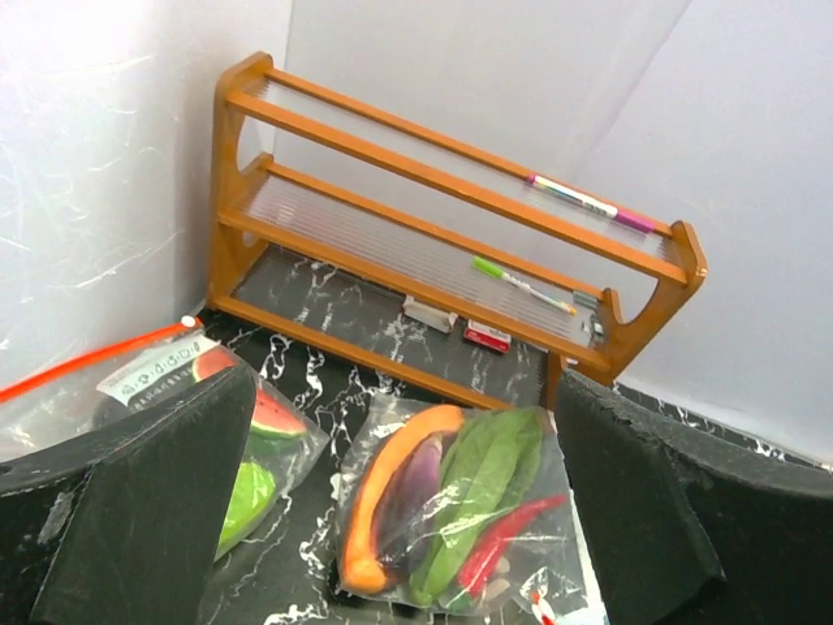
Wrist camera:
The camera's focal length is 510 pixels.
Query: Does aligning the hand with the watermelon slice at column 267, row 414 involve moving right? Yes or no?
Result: no
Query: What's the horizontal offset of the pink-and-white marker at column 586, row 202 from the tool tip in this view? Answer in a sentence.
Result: The sideways correction needed to align the end effector with the pink-and-white marker at column 586, row 202 is 18.6 centimeters to the right.
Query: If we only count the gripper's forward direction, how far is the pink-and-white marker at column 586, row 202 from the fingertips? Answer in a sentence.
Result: Counting only the direction the gripper points, the pink-and-white marker at column 586, row 202 is ahead of the jaw tips by 35.2 centimeters.
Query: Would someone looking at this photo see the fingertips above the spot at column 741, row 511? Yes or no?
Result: Yes.
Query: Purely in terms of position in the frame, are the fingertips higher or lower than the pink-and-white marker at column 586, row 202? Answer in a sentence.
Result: In the frame, the fingertips appear lower than the pink-and-white marker at column 586, row 202.
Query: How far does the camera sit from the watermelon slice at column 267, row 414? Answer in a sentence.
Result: The camera sees the watermelon slice at column 267, row 414 at a depth of 51.9 centimeters.
